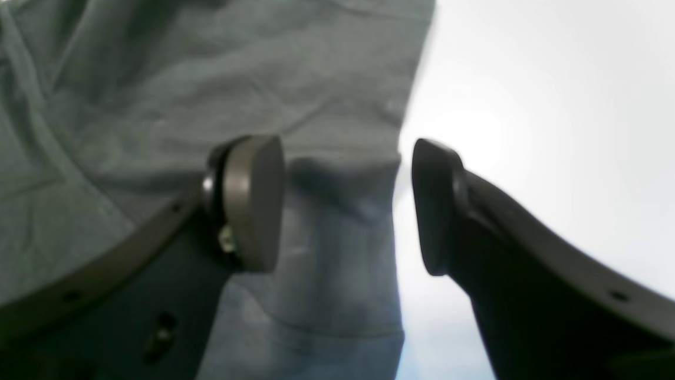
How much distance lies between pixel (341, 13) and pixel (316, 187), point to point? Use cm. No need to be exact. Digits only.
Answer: 8
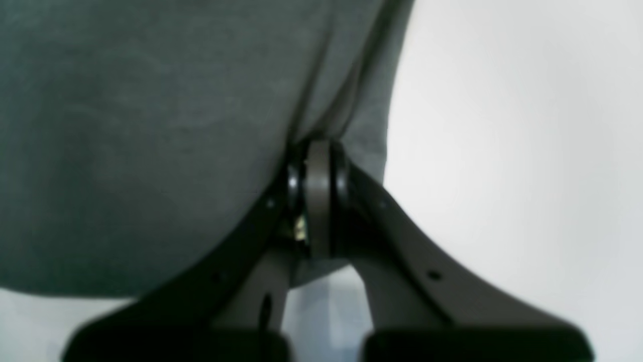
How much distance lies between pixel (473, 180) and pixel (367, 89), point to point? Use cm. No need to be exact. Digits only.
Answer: 8
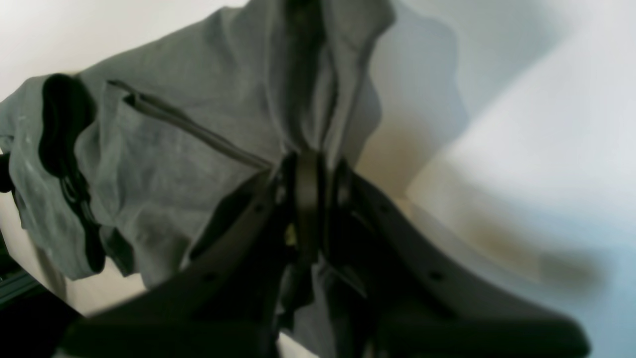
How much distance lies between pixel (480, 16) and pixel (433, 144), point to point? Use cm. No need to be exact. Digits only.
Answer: 5
